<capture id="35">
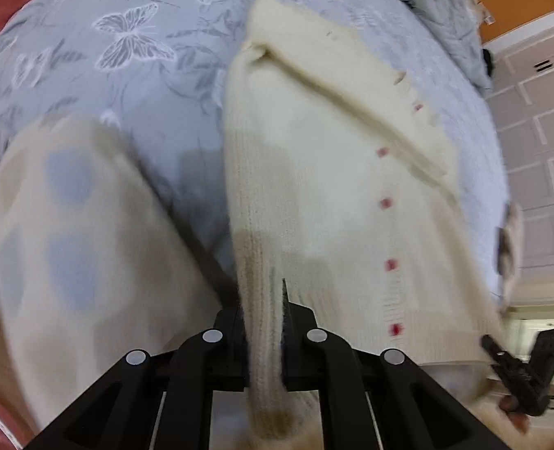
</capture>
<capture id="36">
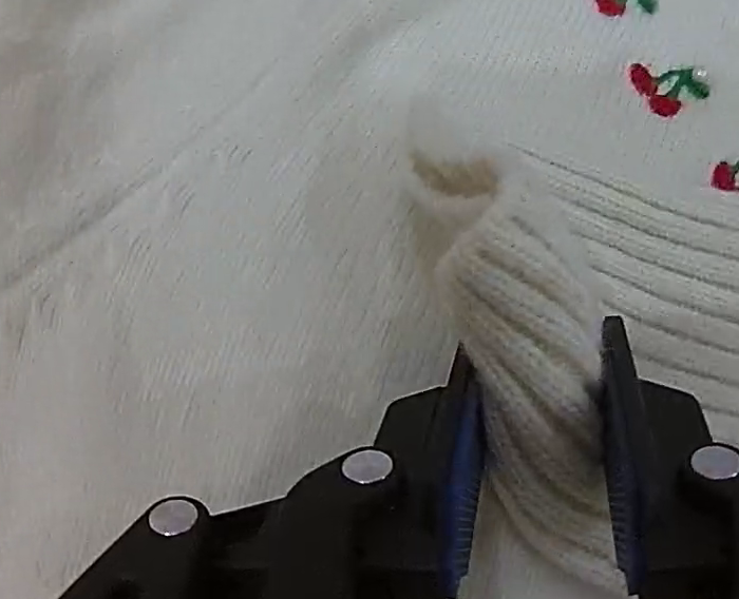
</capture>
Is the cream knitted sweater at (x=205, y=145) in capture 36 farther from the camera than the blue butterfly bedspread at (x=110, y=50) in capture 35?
no

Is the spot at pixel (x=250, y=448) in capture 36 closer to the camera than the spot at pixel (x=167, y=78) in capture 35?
yes

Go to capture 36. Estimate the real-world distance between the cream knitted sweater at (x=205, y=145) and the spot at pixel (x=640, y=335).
97 mm

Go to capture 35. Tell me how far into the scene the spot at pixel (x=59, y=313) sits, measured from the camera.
96 mm

